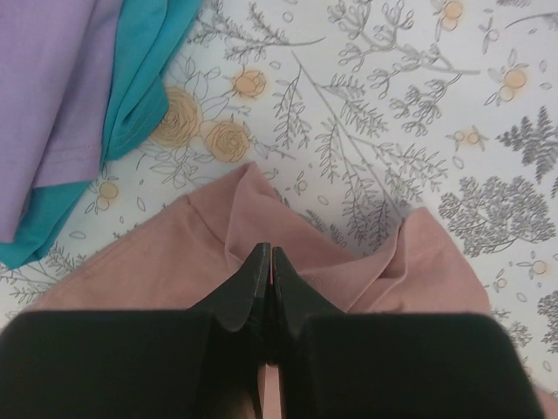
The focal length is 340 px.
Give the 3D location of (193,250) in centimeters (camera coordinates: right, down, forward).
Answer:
(-5.4, 2.5, 23.2)

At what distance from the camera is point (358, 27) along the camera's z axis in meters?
0.21

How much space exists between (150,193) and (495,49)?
23.9cm

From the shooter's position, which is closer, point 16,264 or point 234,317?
point 234,317

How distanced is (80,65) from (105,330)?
7.89 inches

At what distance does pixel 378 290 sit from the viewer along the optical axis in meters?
0.21

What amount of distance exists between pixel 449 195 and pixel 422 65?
0.08 meters

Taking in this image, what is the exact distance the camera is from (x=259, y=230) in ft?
0.71

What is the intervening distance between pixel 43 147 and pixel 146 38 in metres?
0.08

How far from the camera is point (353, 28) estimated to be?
0.21 meters

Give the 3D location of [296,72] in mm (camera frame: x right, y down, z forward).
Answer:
(15, -90, 217)

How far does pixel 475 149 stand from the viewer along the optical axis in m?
0.22

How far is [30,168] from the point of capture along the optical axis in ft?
0.61

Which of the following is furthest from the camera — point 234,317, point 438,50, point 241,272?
point 438,50

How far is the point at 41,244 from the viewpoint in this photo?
0.22m

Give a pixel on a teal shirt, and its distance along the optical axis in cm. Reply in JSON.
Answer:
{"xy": [139, 78], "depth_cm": 19.6}

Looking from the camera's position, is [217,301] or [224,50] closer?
[217,301]

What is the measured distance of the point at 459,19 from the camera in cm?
20.9
